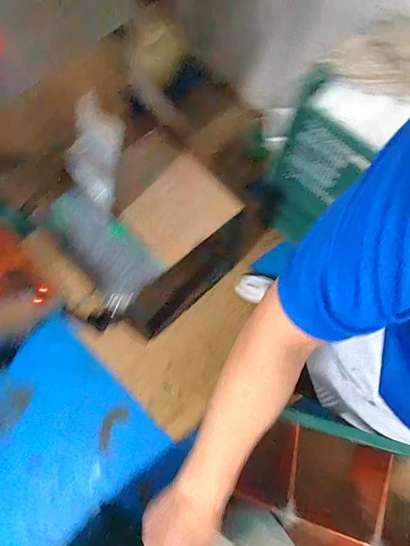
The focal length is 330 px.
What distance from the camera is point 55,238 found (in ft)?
2.469

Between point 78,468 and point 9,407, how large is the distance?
13.53 inches

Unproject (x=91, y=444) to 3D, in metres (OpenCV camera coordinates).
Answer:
(-0.381, 0.574, 1.101)

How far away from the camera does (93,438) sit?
1125 mm

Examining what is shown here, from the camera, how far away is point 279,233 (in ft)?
4.166

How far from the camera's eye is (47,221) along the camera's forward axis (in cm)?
75.5

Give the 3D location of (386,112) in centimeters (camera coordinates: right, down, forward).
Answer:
(50.6, -44.7, 91.9)

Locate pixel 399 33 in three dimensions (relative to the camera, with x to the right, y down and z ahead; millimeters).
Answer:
(487, -602, 826)

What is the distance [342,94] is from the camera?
88.4cm

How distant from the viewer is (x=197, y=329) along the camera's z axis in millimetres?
1210

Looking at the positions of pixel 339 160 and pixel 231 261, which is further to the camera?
pixel 231 261

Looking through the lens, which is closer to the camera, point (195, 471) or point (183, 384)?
point (195, 471)

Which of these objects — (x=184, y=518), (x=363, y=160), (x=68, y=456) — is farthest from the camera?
(x=68, y=456)

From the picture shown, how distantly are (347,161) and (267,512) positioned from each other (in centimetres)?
77.3

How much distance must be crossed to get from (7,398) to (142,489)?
58.7cm

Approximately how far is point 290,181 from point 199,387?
749mm

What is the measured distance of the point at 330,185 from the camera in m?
0.899

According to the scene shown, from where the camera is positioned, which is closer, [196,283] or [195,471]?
[195,471]

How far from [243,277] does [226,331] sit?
212mm

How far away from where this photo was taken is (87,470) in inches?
41.71

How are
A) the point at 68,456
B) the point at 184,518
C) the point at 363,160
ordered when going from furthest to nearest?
the point at 68,456 → the point at 363,160 → the point at 184,518

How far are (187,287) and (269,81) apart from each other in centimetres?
92.7

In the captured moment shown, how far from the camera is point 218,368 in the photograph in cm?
118.0
